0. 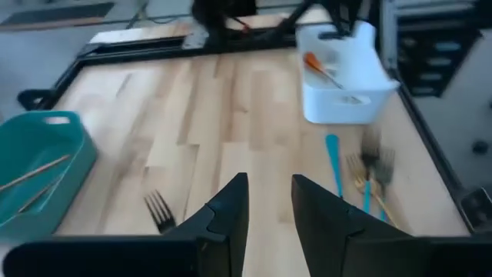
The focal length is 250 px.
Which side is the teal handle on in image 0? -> right
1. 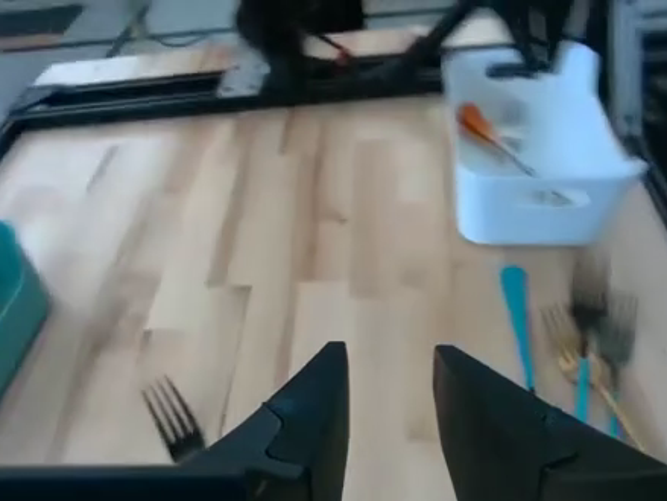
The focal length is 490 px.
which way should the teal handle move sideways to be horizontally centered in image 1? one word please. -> left
